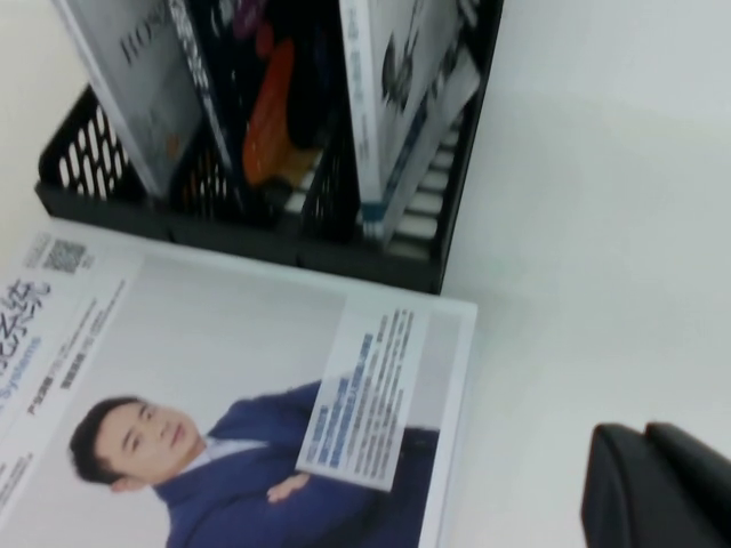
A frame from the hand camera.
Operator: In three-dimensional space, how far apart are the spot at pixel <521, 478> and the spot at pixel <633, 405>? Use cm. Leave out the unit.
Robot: 8.9
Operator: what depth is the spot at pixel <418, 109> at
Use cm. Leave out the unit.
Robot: 45.7
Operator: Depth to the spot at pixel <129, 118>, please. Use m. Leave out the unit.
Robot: 0.414
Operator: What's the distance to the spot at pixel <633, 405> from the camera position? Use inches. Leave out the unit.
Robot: 17.1
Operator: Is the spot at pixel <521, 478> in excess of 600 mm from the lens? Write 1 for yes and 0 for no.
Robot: 0
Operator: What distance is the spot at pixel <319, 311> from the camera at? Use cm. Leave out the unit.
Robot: 40.3
